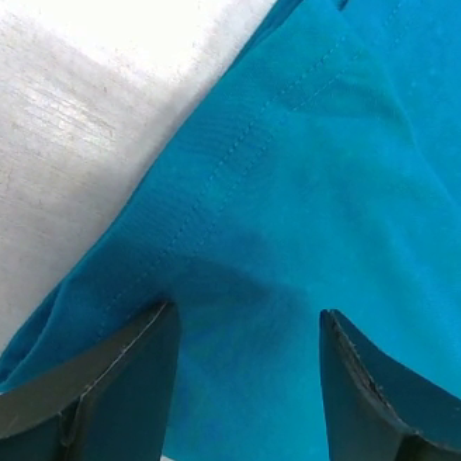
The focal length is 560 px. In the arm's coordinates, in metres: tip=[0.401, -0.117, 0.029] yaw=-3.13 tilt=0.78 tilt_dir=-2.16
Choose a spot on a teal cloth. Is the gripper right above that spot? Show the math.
Teal cloth: pixel (456, 145)
Where the gripper would land: (224, 304)
Gap right in the picture ~ 0.087 m
Gap up in the picture ~ 0.043 m
Picture right, in the arm's axes = (cos(yaw), sin(yaw)) = (cos(-3.13), sin(-3.13)) = (-1.000, -0.012)
Picture up, in the arm's axes = (-sin(yaw), cos(yaw)) = (0.012, -1.000)
Move = gap right * picture right + gap up * picture up = 0.087 * (-1.000, -0.012) + 0.043 * (0.012, -1.000) = (-0.086, -0.044) m
Target = tip + move = (0.401, -0.117) + (-0.086, -0.044) = (0.315, -0.161) m
Distance to move = sqrt((-0.086)**2 + (-0.044)**2) = 0.097 m
Lined up (within 0.02 m)? 0.097 >= 0.02, so no
